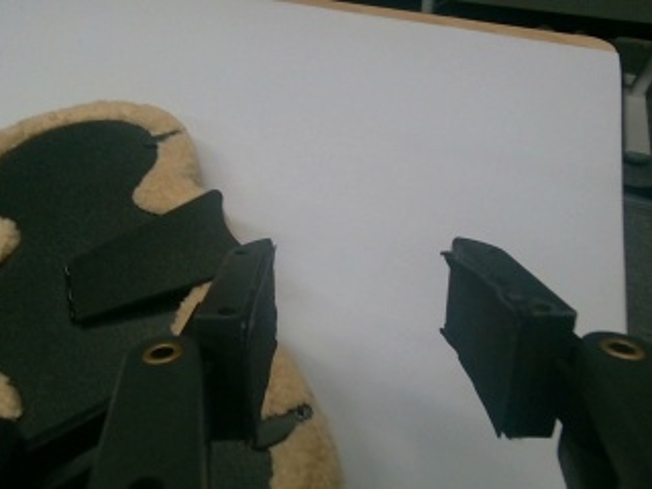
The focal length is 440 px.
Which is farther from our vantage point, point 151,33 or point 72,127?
point 151,33

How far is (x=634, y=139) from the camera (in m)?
1.483

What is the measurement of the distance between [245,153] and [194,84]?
97mm

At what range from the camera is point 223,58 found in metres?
0.359

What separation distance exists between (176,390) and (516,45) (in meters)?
0.426

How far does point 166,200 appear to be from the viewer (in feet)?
0.702

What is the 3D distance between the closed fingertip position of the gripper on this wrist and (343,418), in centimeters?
8.4

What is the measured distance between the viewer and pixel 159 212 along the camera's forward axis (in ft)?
0.687

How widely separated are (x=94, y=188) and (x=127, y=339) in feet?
0.303

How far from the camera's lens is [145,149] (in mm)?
243

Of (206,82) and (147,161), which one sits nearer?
(147,161)

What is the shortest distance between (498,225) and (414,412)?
0.119 meters

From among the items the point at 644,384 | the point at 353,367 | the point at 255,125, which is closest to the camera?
the point at 644,384

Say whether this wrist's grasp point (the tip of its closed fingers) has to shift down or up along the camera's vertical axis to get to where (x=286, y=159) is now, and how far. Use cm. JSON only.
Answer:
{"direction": "up", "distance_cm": 6.1}

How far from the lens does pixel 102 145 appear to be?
0.800ft

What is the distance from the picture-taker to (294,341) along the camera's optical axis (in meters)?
0.193

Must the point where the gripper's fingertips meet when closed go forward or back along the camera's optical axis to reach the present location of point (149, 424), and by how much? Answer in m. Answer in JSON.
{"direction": "back", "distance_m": 0.057}

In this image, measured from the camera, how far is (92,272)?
0.188 metres

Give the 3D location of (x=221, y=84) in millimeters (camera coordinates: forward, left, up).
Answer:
(330, 79, 120)

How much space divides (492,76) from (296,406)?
12.06 inches

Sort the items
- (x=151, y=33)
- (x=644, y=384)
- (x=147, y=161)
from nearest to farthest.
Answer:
1. (x=644, y=384)
2. (x=147, y=161)
3. (x=151, y=33)

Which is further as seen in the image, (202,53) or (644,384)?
(202,53)

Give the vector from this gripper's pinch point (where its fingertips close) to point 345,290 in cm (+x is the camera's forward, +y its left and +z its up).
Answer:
(9.9, -0.1, -1.3)

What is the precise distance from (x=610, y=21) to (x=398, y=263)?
98.93 inches

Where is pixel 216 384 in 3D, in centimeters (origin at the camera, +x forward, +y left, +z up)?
(7.4, 1.8, -2.4)

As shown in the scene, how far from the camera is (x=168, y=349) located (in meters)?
0.071

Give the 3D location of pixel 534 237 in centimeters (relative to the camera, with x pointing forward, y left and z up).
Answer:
(23.7, -11.2, 0.4)
